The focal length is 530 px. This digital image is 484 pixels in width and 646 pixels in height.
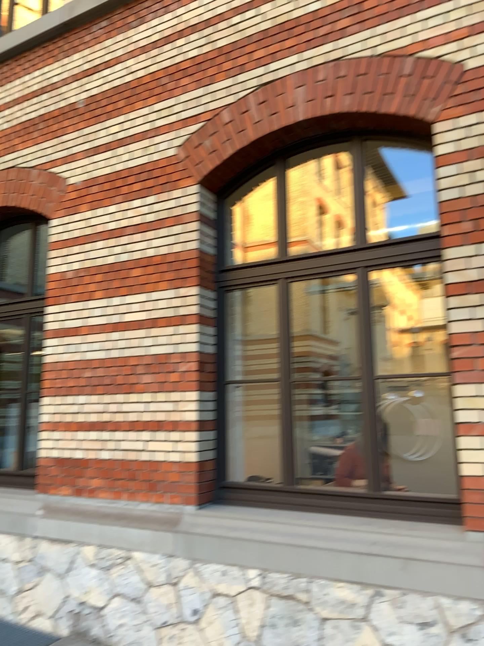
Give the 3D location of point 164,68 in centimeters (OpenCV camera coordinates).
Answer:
(-64, -206, 445)

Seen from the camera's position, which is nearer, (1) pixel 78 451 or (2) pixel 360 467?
(2) pixel 360 467

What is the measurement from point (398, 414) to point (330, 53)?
104 inches

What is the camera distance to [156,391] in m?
3.97

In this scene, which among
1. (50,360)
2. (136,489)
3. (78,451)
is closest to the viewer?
(136,489)

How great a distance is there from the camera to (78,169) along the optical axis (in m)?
4.72

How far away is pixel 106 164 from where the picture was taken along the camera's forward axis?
4.58m

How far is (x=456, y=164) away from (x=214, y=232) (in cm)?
174

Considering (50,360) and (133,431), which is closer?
(133,431)

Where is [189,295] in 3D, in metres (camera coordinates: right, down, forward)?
(-0.38, -0.15, 3.96)

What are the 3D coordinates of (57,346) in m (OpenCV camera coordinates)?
(-1.56, 0.25, 4.55)

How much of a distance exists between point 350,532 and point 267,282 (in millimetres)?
1826

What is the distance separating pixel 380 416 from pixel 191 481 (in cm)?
153

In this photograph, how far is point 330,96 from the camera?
3635 millimetres

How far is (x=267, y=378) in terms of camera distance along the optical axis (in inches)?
170

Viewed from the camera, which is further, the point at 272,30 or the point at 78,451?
the point at 78,451

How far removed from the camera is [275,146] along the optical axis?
3949mm

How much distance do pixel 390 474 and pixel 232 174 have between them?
2533 mm

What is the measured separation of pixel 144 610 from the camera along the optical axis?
3.62m

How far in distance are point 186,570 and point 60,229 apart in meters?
2.99

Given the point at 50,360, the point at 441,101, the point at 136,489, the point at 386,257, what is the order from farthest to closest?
the point at 50,360 > the point at 136,489 > the point at 386,257 > the point at 441,101

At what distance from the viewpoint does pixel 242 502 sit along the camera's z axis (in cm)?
363

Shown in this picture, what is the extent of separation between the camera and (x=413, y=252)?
3443 mm
